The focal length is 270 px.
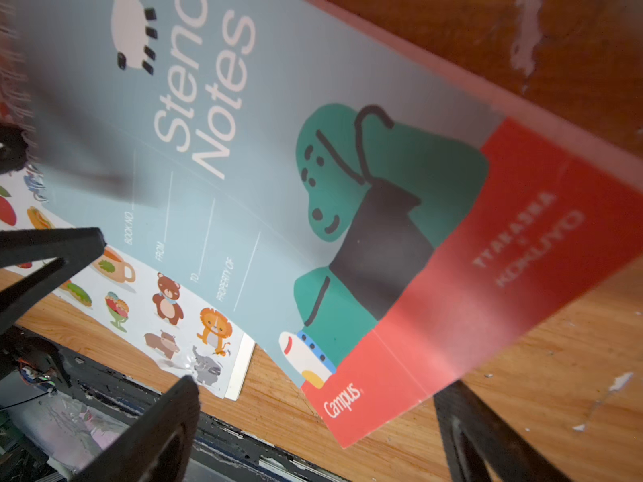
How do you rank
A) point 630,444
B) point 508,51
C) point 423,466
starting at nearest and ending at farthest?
point 508,51 < point 630,444 < point 423,466

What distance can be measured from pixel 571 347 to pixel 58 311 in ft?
1.283

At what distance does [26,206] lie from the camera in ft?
0.611

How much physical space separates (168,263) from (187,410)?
0.094m

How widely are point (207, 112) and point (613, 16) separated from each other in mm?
129

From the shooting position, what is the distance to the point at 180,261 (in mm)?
154

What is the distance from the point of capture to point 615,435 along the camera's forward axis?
13.0 centimetres

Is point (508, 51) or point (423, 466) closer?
point (508, 51)

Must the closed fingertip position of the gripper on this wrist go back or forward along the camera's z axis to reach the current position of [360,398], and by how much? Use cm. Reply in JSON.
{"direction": "forward", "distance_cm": 3.7}

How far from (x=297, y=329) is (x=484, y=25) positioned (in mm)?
133

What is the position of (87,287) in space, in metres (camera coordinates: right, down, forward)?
(-0.191, 0.035, 0.217)

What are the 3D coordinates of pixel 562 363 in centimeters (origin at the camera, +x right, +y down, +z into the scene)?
(10.7, 5.1, 12.2)

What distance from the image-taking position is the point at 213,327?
0.619ft

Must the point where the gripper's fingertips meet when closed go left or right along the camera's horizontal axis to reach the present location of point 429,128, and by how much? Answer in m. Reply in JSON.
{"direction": "right", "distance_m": 0.034}

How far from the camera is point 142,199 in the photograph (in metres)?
0.140

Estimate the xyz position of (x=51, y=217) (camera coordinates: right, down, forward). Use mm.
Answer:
(-188, -15, 184)

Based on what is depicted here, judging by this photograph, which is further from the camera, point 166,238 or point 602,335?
point 166,238

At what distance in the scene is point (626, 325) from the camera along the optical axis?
107mm

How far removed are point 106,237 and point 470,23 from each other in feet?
0.679

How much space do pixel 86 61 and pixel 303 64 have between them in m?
0.102

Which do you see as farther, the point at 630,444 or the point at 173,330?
the point at 173,330

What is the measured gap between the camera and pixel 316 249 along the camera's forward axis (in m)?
0.116

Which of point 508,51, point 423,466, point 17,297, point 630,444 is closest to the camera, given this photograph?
point 508,51

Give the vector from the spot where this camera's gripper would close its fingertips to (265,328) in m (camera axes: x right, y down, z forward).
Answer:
(-0.031, -0.004, 0.054)

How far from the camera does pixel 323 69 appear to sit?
0.286 feet

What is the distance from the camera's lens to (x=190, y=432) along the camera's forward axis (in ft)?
0.297

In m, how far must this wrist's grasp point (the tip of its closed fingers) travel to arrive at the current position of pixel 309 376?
0.055
